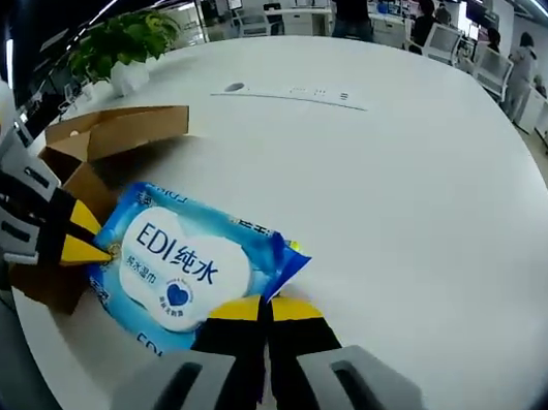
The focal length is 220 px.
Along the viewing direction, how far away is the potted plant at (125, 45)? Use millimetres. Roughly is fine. That's 386 mm.
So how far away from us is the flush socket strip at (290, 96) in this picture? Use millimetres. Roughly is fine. Around 331 mm.
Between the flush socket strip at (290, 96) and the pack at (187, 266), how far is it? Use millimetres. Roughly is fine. My estimate is 311 mm.
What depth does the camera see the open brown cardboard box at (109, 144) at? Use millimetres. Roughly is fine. About 162 mm.
